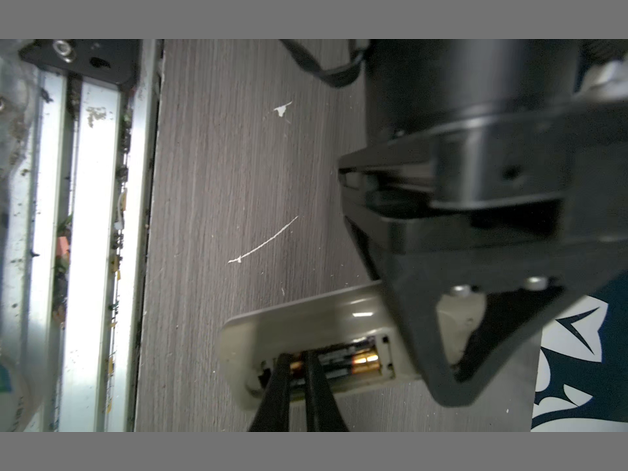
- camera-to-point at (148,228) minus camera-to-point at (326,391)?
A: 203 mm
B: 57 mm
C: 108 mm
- C
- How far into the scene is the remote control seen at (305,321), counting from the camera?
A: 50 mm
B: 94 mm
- B
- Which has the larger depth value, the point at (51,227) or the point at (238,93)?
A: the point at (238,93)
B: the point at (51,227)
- A
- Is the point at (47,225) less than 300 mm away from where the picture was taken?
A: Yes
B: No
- A
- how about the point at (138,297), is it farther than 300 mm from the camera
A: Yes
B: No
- B
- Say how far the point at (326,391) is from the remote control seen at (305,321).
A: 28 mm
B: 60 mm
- A
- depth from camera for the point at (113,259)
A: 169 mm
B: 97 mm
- A
